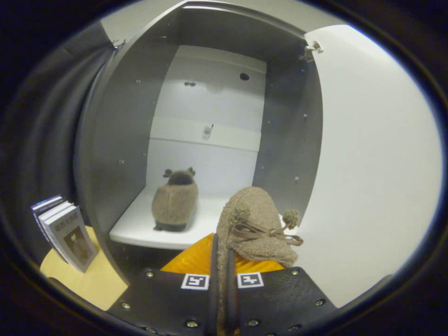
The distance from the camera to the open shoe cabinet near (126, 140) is 8.9 inches.
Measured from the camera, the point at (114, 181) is 7.7 inches away.
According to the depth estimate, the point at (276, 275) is 2.3 inches from the camera.
